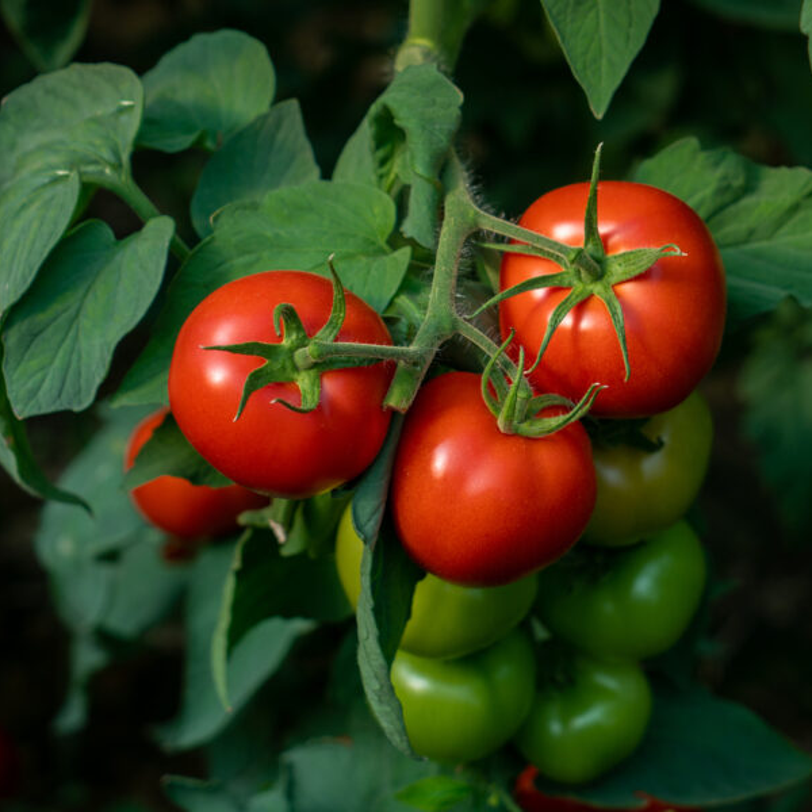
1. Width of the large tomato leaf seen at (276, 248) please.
5.2 centimeters.
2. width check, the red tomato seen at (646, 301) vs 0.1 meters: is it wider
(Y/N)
N.
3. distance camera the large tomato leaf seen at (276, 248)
45.9 centimeters.
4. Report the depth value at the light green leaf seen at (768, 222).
50.2 centimeters.
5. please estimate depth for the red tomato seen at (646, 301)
42.7 centimeters.
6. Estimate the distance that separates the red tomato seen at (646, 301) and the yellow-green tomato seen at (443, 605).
12.2 centimeters.
